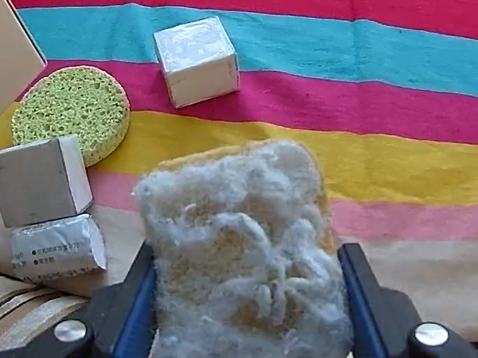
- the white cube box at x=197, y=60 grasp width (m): 0.043
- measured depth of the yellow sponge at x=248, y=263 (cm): 9.5
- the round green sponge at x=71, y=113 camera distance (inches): 9.7
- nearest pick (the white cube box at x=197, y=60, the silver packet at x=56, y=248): silver packet
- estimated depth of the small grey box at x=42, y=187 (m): 0.193
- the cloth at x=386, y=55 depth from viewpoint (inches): 11.5
